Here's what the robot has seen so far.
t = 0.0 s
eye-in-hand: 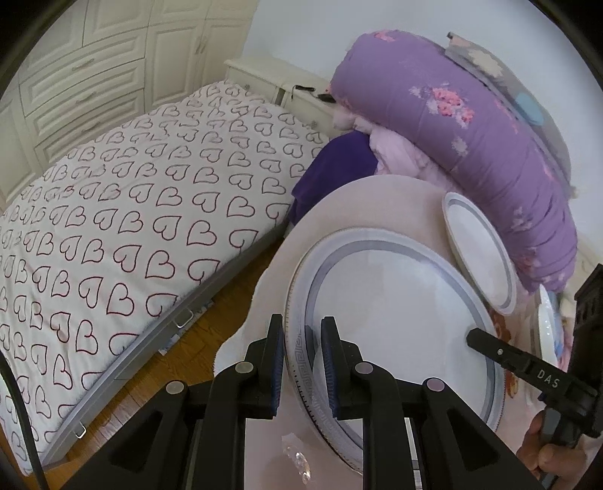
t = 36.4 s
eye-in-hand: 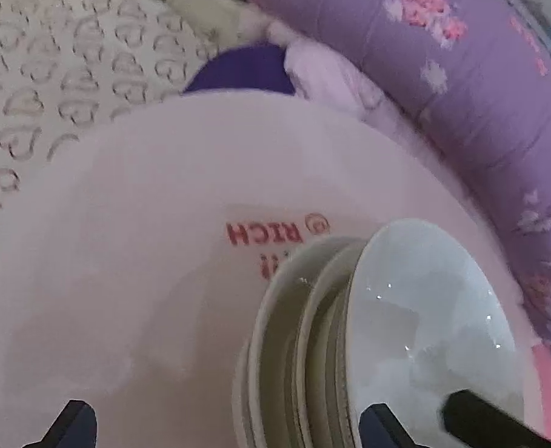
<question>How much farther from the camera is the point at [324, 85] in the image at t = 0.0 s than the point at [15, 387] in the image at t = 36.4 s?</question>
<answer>88.4 centimeters.</answer>
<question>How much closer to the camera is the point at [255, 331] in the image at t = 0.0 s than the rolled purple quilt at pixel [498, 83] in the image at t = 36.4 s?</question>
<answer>33.3 centimeters.</answer>
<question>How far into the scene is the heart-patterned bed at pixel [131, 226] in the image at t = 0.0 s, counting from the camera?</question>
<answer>Around 52.7 centimeters.</answer>
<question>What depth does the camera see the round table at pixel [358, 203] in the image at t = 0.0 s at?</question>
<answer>Around 24.0 centimeters.</answer>
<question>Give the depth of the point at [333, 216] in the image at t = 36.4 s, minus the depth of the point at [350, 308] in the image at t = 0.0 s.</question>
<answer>11.7 centimeters.</answer>
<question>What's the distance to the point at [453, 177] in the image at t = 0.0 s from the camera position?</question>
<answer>Around 51.2 centimeters.</answer>
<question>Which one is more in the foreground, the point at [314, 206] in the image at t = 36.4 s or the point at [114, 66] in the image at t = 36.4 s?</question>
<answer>The point at [314, 206] in the image at t = 36.4 s.</answer>
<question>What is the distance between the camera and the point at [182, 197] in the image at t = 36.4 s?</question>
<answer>Around 20.5 centimeters.</answer>
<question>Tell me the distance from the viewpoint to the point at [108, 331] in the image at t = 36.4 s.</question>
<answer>Around 14.7 centimeters.</answer>
